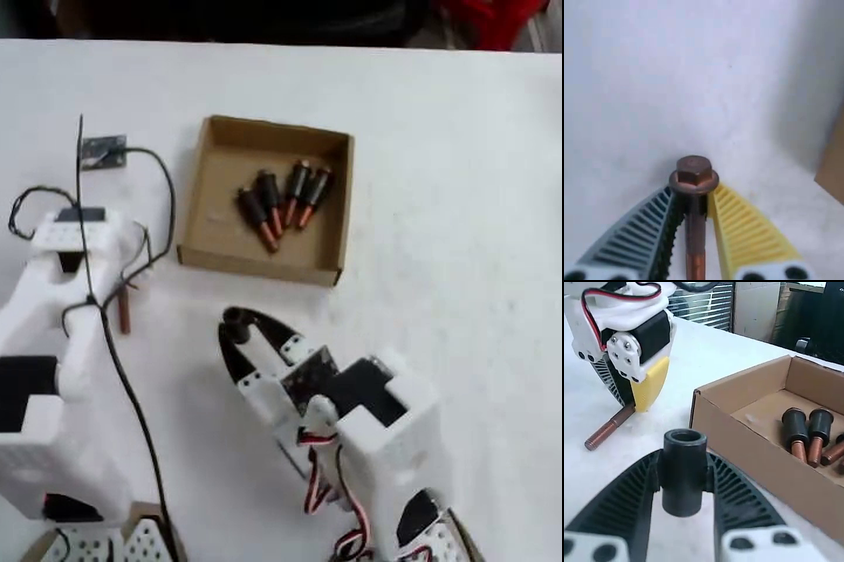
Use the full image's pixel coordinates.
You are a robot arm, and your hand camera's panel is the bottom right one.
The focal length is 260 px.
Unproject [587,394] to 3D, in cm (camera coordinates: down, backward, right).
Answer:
(-2.9, -27.2, -12.2)

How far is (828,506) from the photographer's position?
157 mm

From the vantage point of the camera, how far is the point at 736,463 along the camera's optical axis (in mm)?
197

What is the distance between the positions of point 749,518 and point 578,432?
18.2 cm

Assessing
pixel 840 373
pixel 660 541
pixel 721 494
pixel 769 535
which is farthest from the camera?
pixel 840 373

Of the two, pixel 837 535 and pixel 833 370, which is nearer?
pixel 837 535

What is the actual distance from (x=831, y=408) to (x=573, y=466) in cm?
25.4

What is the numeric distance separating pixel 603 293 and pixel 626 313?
0.68 inches

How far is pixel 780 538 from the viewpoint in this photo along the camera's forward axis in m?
0.079

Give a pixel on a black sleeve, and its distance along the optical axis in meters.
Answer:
(685, 481), 0.118 meters

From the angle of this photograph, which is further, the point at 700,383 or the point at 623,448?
the point at 700,383

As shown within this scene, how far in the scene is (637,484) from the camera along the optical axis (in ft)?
0.336

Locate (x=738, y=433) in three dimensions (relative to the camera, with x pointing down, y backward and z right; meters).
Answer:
(0.008, -0.186, 0.024)

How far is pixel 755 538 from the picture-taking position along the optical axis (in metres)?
0.078

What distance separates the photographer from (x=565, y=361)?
1.081 feet

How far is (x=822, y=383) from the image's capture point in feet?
0.925

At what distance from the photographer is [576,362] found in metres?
0.331

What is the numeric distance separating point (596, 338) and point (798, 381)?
21.6 centimetres
